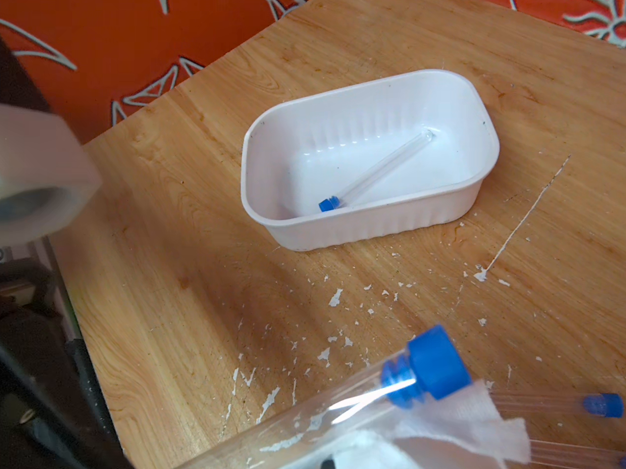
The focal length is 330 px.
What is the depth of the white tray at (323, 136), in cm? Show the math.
True size ≈ 17.0 cm
Edges: (352, 86), (384, 235)
Size in pixels = √((384 − 352)² + (235 − 86)²) = 152 px
Distance = focal length × true size / size in pixels = 330 × 17.0 / 152 = 36.9 cm
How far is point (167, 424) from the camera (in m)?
0.299
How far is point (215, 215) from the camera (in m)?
0.408
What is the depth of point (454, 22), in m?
0.513
